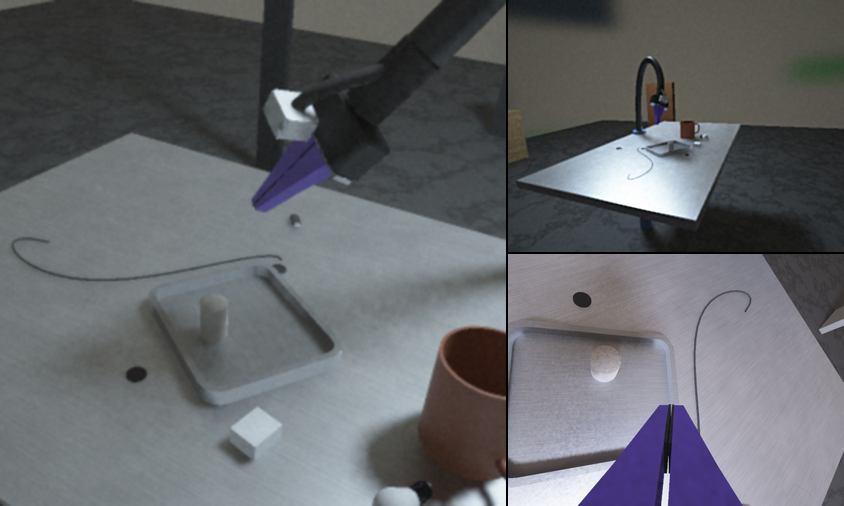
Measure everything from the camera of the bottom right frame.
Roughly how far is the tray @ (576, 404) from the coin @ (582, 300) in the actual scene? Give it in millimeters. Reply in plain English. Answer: Measured point to point, the tray @ (576, 404) and the coin @ (582, 300) are 136 mm apart.
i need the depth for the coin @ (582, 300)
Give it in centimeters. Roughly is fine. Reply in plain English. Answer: Seen from the camera, the coin @ (582, 300) lies at a depth of 23 cm.
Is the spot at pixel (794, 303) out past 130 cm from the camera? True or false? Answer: True
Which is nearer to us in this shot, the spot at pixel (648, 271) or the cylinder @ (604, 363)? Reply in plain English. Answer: Comparing the spot at pixel (648, 271) with the cylinder @ (604, 363), the nearer to the camera is the cylinder @ (604, 363).
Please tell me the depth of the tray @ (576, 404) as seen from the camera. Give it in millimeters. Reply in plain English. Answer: From where the picture was taken, the tray @ (576, 404) is about 205 mm away.
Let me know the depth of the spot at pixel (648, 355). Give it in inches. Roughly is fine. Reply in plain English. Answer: The z-distance from the camera to the spot at pixel (648, 355) is 10 in.
